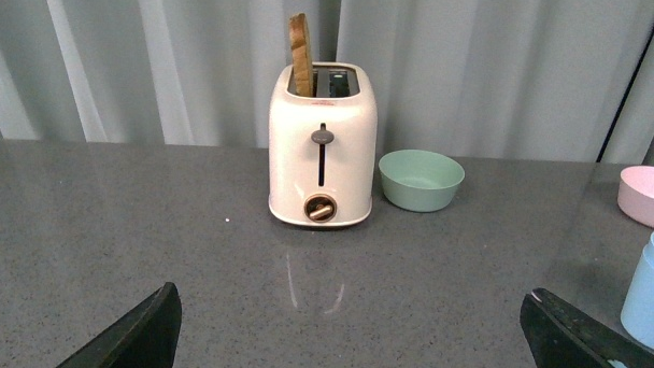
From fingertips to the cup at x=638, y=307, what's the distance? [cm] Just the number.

43.5

